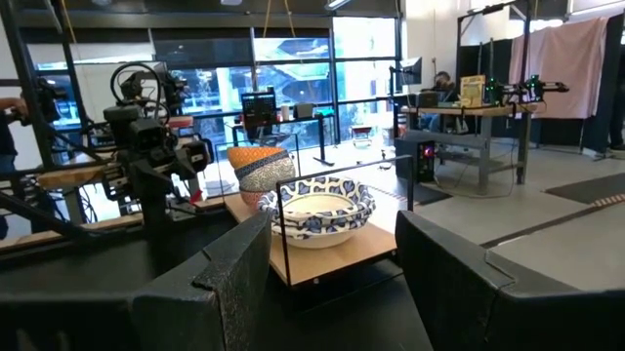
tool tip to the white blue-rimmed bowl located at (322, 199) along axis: 39.1 cm
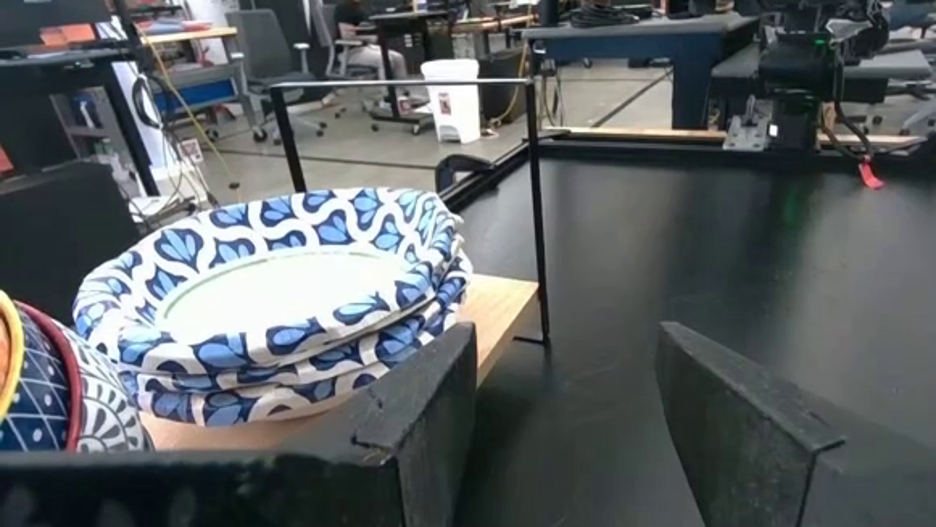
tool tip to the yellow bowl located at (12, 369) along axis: 1.7 cm
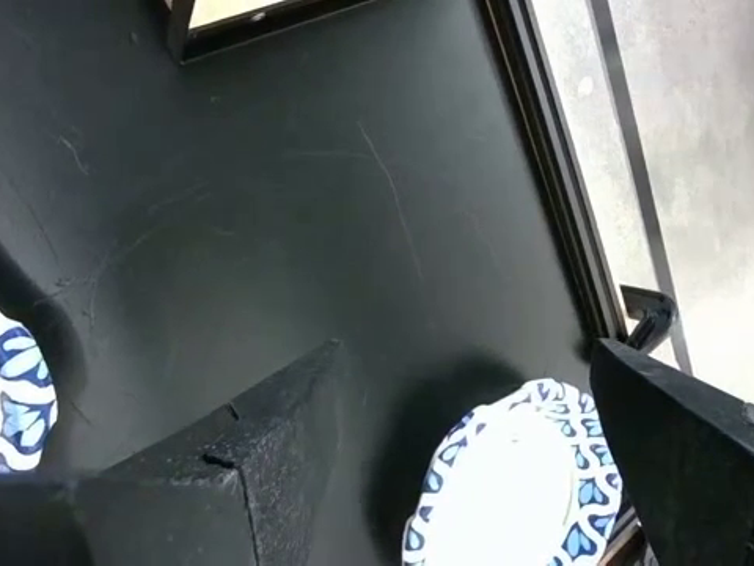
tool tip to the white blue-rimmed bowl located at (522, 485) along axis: 22.0 cm
